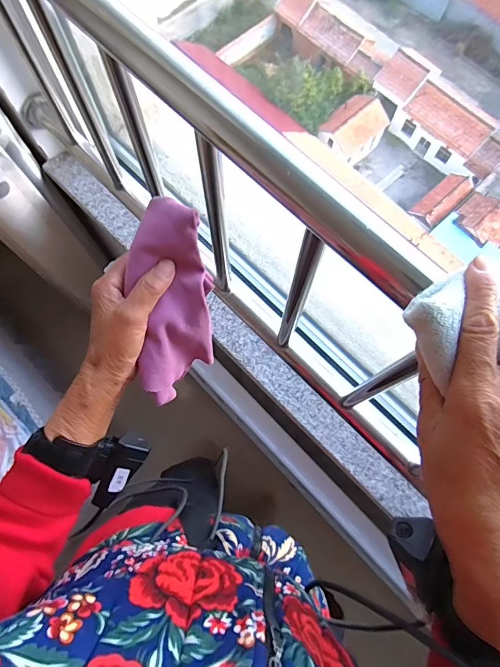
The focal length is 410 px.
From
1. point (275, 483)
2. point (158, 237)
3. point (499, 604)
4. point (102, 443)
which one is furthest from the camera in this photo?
point (275, 483)

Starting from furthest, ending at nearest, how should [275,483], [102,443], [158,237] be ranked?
[275,483] > [102,443] > [158,237]

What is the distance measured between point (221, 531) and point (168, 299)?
26.0 cm

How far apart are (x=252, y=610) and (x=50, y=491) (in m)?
0.20

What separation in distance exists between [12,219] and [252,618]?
0.86 m

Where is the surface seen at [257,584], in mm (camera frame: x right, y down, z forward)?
(5, 175, 288)

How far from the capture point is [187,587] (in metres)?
0.27

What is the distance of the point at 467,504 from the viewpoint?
0.22 metres

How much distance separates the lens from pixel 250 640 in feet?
0.74

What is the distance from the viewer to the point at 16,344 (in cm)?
119.6

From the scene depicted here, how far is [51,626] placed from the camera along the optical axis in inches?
8.17

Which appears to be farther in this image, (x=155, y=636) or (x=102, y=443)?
(x=102, y=443)

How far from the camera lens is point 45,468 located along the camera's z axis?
35.0 cm

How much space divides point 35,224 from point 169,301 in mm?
664

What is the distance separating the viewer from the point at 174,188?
2.833 feet

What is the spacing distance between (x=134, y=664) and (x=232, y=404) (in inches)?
38.70

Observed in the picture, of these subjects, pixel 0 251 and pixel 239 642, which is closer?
pixel 239 642

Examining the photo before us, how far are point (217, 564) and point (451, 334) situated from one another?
0.22 meters

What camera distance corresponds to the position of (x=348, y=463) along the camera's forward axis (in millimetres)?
698

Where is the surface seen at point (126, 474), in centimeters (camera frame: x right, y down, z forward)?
(-11.6, 13.2, 38.6)

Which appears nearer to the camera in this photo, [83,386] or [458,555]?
[458,555]

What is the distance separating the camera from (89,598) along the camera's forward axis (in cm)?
23.7

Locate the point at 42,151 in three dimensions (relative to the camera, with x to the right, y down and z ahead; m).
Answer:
(-0.427, -0.375, 0.852)
